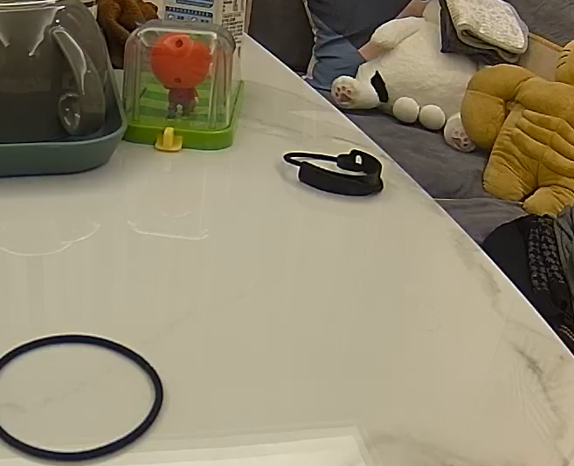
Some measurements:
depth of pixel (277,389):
19.8 cm
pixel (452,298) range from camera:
26.6 cm
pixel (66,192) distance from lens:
29.8 cm
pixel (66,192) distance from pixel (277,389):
15.7 cm
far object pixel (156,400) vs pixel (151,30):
pixel (151,30)
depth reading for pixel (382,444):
18.4 cm
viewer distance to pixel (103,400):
18.1 cm
